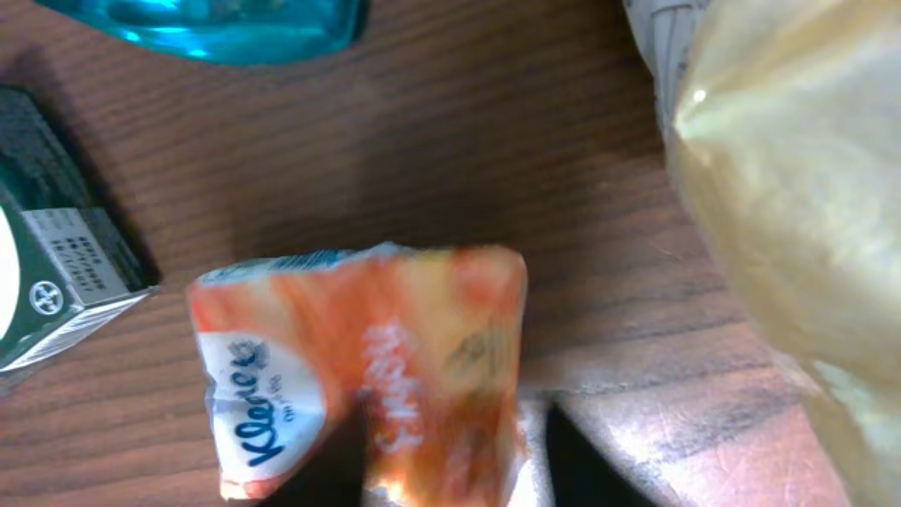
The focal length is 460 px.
If the picture were mirrored vertically, on which side of the printed snack packet at 386,324 would the teal bottle at 199,40 show up, right or left? Answer: Left
Laying a cloth over one half of the frame, left or right, which half leaves the teal bottle at 199,40 covered? Answer: Left
